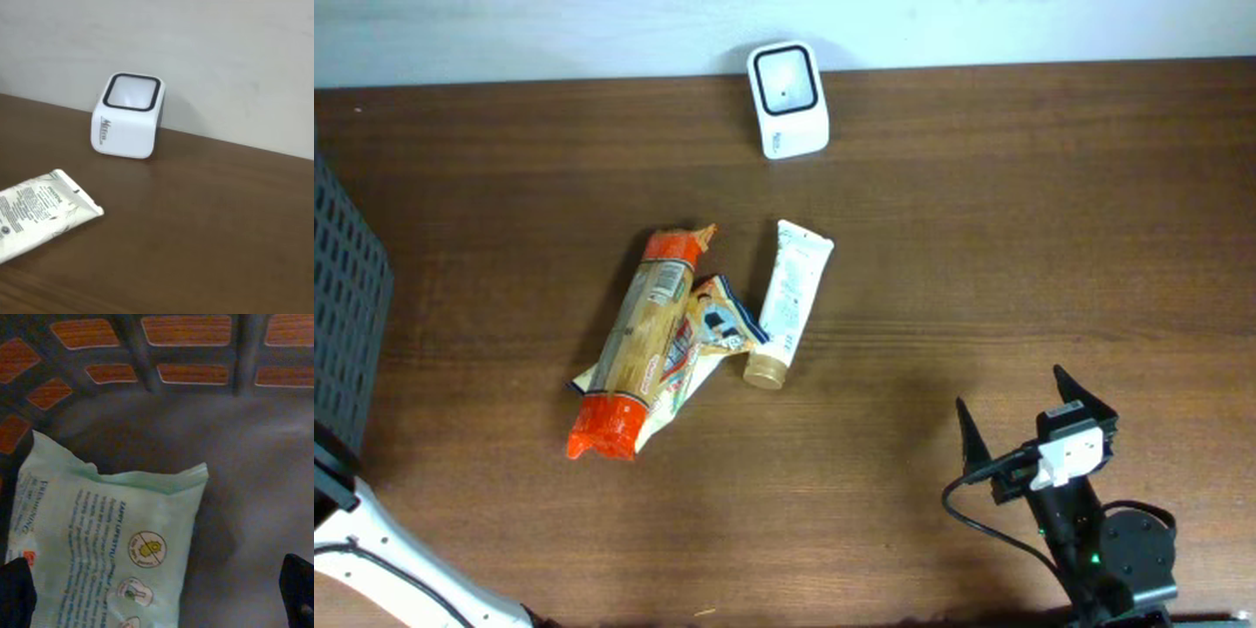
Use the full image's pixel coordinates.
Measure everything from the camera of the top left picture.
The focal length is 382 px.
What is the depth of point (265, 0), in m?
0.526
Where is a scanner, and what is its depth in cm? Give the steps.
Position in the image: (128, 115)
Endpoints: (92, 110), (160, 119)
Size in the image = √((160 − 92)² + (119 − 110)²) = 69 px
Real size ≈ 9.4 cm
Distance = focal length × real size ÷ size in the image = 382 × 9.4 ÷ 69 = 52.0 cm
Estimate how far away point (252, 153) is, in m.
0.608
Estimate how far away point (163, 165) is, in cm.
53.8
